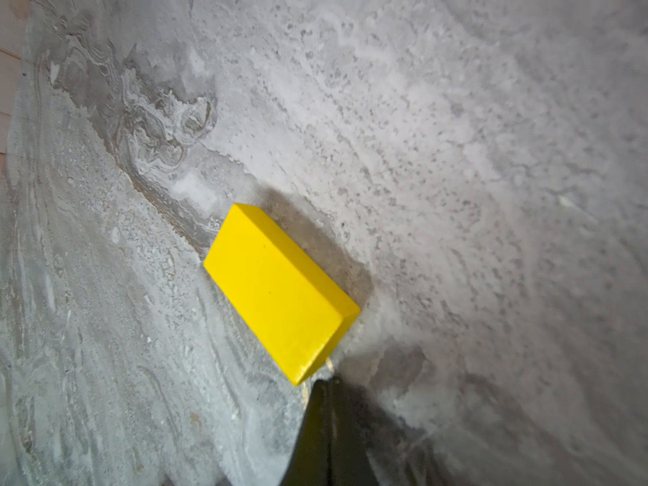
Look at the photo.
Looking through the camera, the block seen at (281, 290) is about 92 millimeters away.
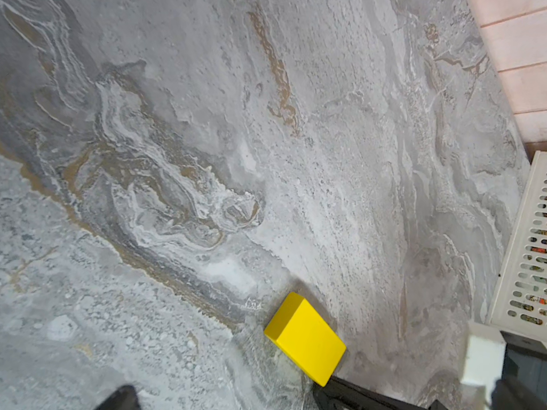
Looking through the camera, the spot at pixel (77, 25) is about 157 millimeters away.
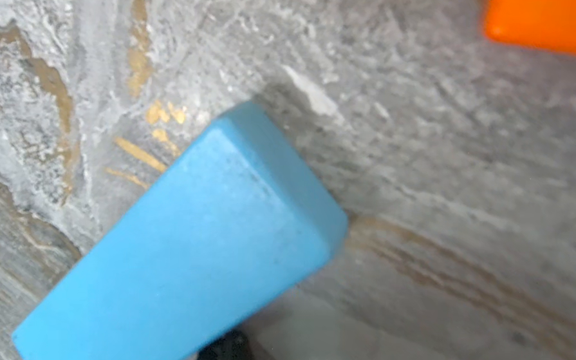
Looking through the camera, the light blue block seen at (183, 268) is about 81 millimeters away.
